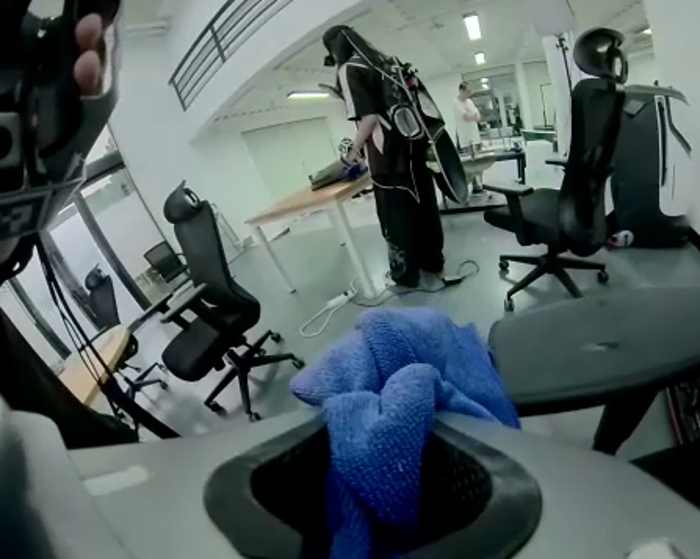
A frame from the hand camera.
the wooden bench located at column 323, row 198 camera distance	1.4 m.
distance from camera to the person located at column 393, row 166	1.2 m.
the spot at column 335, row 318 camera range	1.7 m.
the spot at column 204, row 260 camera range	1.2 m.
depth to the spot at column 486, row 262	1.5 m.
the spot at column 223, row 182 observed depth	4.4 m.
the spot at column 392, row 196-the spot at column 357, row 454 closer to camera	The spot at column 357, row 454.
